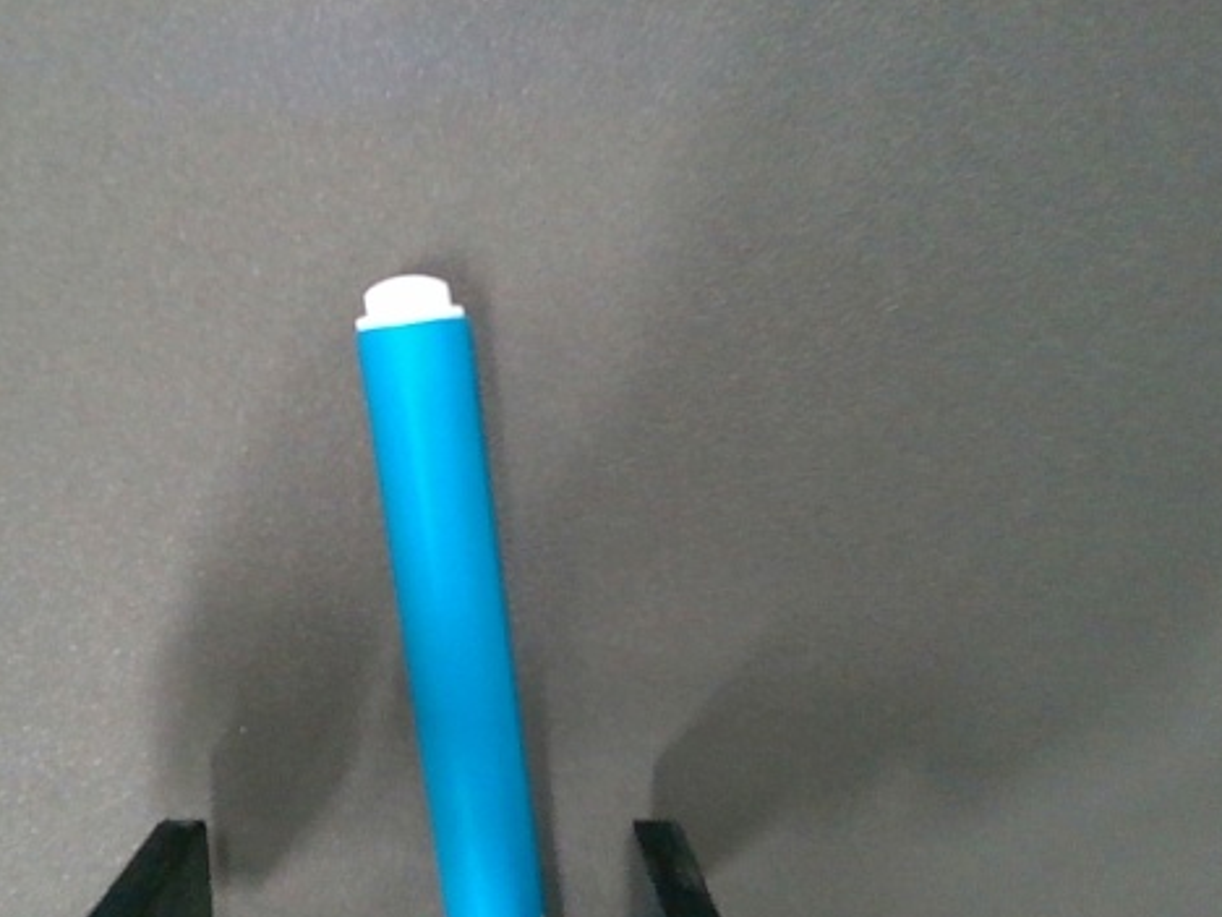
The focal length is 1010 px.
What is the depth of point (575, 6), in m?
0.14
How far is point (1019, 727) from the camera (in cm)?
15.7
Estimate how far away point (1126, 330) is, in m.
0.15
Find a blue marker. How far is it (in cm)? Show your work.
Pixel: (413, 333)
Endpoints: (417, 718), (515, 703)
Size in pixels = √((515 − 417)² + (718 − 703)²) = 99 px
Real size ≈ 1.4 cm
Distance from the camera = focal length × real size ÷ size in pixels = 1010 × 1.4 ÷ 99 = 14.3 cm
